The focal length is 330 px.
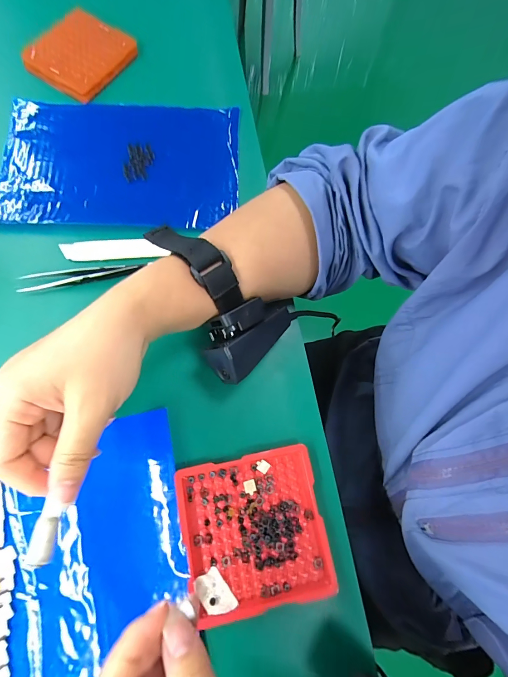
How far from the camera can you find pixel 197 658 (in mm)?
145

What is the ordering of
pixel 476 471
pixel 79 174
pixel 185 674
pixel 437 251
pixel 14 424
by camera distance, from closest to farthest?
pixel 185 674 < pixel 14 424 < pixel 476 471 < pixel 437 251 < pixel 79 174

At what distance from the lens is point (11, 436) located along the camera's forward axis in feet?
0.56

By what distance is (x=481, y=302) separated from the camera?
0.20 metres

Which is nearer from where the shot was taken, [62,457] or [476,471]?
[62,457]

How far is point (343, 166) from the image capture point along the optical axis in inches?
9.30

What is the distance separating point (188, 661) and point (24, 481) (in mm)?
119

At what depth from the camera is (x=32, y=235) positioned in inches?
11.77

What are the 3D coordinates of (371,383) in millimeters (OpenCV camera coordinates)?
(132, 51, 366)

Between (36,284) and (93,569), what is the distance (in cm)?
22.6

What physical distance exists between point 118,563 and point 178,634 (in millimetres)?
121

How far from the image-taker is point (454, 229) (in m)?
0.20

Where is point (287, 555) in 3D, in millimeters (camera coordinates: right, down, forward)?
(24, 155, 232)

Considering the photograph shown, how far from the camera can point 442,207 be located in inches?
8.01

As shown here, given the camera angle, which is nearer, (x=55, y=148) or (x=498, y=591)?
(x=498, y=591)

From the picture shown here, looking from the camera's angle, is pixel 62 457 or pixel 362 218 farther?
pixel 362 218

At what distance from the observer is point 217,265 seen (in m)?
0.22

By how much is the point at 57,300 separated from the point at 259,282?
7.20 inches

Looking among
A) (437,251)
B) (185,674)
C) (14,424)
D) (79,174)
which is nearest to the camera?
(185,674)

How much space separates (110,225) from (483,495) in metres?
0.35

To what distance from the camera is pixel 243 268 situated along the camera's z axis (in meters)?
0.23

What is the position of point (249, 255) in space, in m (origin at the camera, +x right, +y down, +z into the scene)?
(-0.003, -0.058, 0.230)

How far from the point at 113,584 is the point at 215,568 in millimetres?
75
